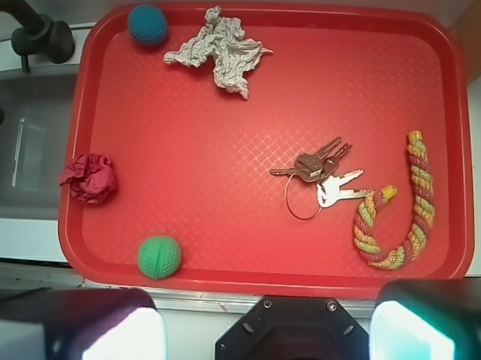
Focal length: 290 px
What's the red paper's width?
The red paper: about 4.5 cm.
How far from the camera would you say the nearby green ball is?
About 26.5 cm from the camera.
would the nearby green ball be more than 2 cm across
yes
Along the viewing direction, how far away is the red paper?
I'd estimate 27.2 cm.
